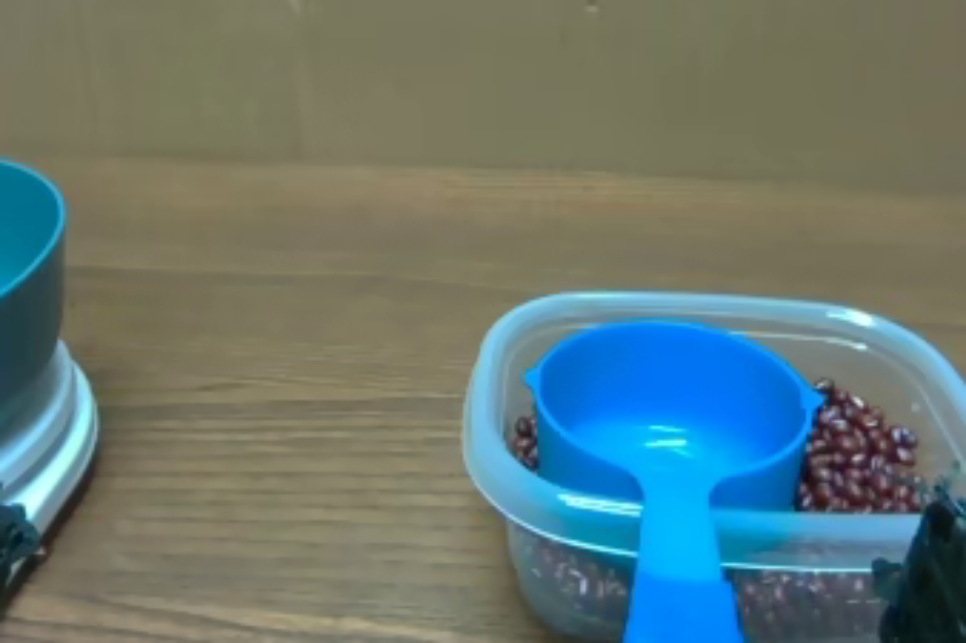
Along the direction of approach, how far does the blue scoop @ (x=675, y=410) lie ahead of the tips, in mm? A rough figure will do. Write numbers in words.
Answer:
Two hundred four millimetres
Give the lateral move that would center the gripper on the blue scoop @ (x=675, y=410). Measure in mm. A rough figure will do. Write numbers in words.
Answer:
Right by seventy-seven millimetres
